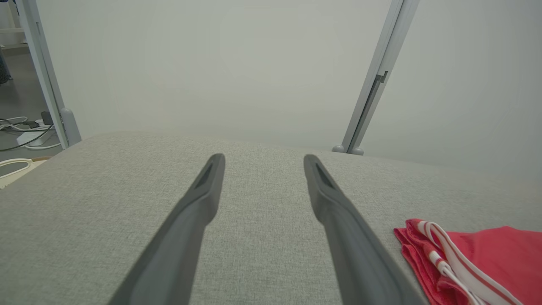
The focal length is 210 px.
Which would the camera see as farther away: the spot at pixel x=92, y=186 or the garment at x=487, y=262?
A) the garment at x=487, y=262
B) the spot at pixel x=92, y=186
B) the spot at pixel x=92, y=186
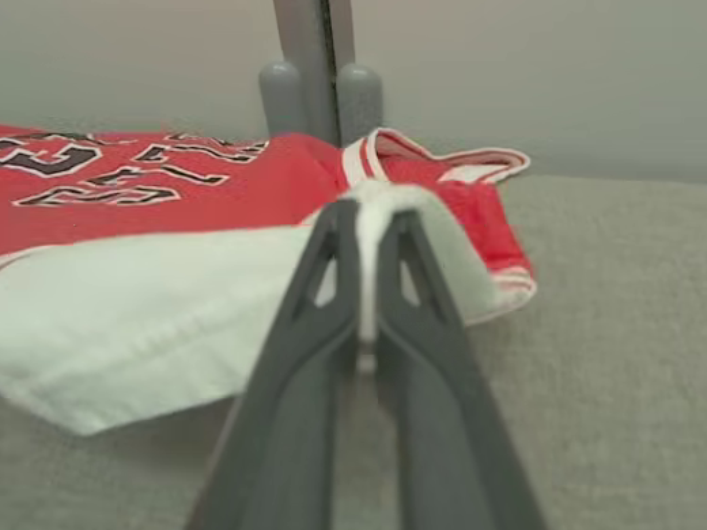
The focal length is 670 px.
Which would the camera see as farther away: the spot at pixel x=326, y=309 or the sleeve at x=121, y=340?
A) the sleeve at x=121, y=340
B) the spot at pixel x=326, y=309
A) the sleeve at x=121, y=340
